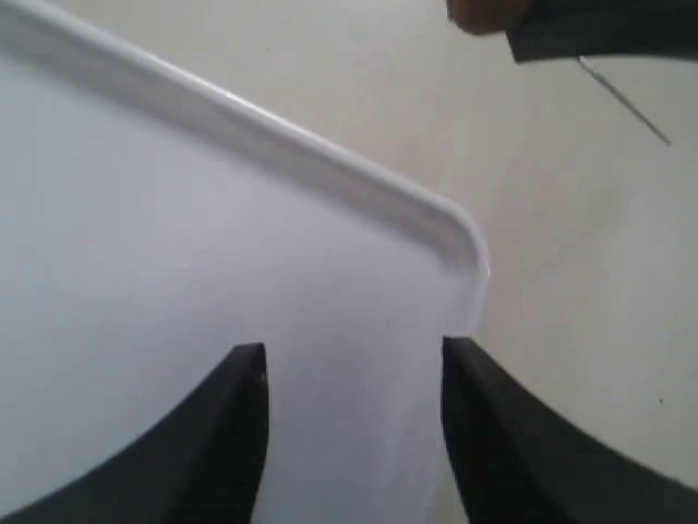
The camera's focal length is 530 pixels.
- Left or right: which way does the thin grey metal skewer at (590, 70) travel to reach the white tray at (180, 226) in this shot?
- Left
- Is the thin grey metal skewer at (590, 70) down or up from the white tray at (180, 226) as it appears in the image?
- Up
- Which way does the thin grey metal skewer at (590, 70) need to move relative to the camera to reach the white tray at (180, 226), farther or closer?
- Closer
